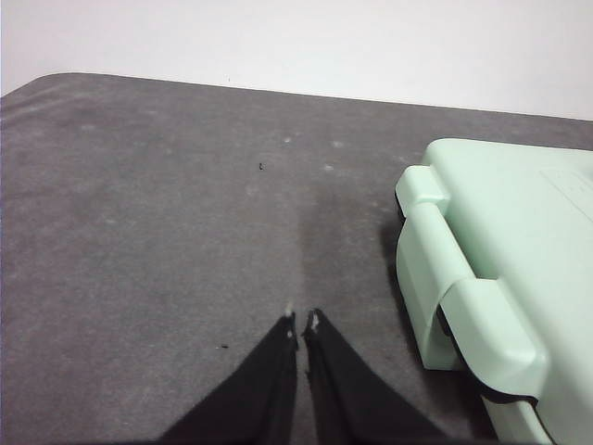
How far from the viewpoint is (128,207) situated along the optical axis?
36.5 centimetres

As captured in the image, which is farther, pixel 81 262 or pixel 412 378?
pixel 81 262

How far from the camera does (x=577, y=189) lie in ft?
0.912

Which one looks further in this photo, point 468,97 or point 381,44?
point 468,97

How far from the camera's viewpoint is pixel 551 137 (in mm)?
630

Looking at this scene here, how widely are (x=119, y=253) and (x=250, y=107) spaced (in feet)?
1.192

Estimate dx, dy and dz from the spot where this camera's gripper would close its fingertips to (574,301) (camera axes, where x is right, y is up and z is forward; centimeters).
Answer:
(11.7, -0.5, 6.1)

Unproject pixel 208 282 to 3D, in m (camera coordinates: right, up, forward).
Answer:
(-0.067, -0.042, 0.299)

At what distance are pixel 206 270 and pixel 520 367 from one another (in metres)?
0.212

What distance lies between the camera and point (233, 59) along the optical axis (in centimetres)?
66.6

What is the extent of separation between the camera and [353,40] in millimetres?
652

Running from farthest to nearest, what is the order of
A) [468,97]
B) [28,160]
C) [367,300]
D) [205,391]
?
[468,97] > [28,160] > [367,300] > [205,391]

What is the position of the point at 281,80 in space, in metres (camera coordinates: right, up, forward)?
(-0.036, 0.232, 0.685)

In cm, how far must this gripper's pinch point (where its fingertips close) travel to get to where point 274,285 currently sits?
18.2

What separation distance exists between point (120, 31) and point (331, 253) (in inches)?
20.66

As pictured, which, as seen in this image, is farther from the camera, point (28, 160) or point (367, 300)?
point (28, 160)

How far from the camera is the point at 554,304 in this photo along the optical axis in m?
0.182

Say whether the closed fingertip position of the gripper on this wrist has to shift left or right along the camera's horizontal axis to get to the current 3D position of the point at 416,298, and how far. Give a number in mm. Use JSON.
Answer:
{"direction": "right", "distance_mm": 67}

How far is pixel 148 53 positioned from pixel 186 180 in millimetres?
352

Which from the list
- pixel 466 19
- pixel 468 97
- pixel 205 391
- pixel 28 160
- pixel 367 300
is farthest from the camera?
pixel 468 97

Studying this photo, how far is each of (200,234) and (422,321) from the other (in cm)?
18.8

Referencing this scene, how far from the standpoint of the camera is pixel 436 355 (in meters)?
0.241

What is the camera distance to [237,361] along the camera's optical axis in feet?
0.809

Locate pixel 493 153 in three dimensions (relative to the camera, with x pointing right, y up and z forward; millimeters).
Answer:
(143, 53, 319)

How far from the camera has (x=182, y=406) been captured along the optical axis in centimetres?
22.0

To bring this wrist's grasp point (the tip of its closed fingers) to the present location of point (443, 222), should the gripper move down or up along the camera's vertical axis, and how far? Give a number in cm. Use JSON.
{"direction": "up", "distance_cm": 3.0}

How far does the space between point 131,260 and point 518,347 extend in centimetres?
25.5
